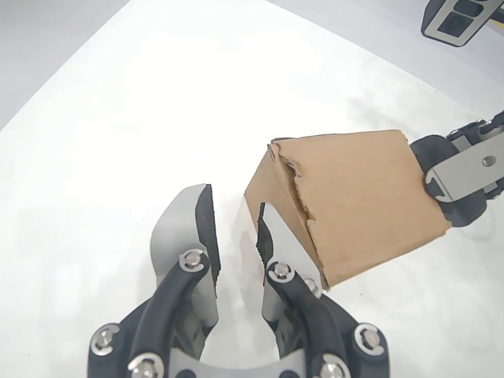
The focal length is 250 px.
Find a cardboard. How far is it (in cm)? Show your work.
Position in the image: (352, 198)
Edge pixels: (311, 136), (372, 267)
Apparent size = sqrt((372 - 311)^2 + (267 - 136)^2) = 145 px
Actual size ≈ 7.7 cm
Distance from the camera = focal length * actual size / apparent size = 250 * 7.7 / 145 = 13.3 cm
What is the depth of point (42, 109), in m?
0.197
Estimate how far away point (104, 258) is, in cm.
17.1
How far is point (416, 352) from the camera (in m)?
0.197
